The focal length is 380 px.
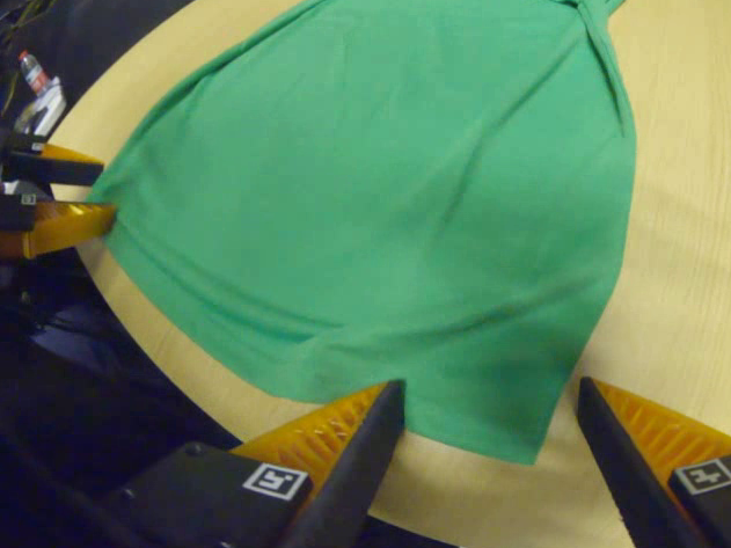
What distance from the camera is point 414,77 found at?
0.212 metres

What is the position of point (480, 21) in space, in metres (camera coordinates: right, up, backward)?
(0.074, 0.228, -0.220)

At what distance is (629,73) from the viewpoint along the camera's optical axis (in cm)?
16.6

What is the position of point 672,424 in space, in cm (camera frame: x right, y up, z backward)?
(9.3, -6.3, -8.1)

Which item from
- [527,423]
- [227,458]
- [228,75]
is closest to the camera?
[227,458]

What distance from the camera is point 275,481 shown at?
0.081m

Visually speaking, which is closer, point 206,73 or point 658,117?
point 658,117

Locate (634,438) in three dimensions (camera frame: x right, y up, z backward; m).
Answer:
(0.077, -0.064, -0.083)

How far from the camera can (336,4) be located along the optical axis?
28.2 cm

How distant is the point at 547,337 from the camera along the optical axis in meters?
0.142

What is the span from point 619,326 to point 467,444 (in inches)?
3.52

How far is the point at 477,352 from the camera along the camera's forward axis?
15.1 cm

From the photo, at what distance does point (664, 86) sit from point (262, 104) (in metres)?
0.288

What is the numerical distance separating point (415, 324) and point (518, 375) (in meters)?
0.052

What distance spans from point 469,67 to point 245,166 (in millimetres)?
165

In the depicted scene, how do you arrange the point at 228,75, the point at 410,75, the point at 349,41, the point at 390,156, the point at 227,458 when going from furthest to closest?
the point at 228,75
the point at 349,41
the point at 410,75
the point at 390,156
the point at 227,458

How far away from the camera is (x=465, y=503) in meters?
0.134

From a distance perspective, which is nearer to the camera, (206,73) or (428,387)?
(428,387)

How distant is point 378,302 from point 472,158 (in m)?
0.096

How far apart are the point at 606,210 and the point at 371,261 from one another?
0.118m

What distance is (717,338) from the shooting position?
10.9 cm

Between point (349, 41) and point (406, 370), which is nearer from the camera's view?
point (406, 370)

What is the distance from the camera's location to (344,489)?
8.8cm
